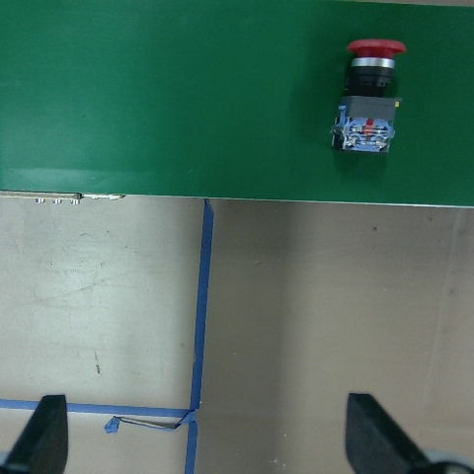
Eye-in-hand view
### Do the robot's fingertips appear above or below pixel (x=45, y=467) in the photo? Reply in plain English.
In the photo, the robot's fingertips are above pixel (x=45, y=467).

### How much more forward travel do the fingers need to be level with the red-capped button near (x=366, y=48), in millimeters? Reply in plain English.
The red-capped button near (x=366, y=48) lies ahead of the gripper tips, along the gripper axis, by 193 mm.

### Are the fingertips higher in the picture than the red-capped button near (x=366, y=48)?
No.

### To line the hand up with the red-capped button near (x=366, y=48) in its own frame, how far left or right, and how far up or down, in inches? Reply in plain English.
The sideways and vertical offset from the gripper's axis to the red-capped button near (x=366, y=48) is 4.9 in right and 6.9 in up.

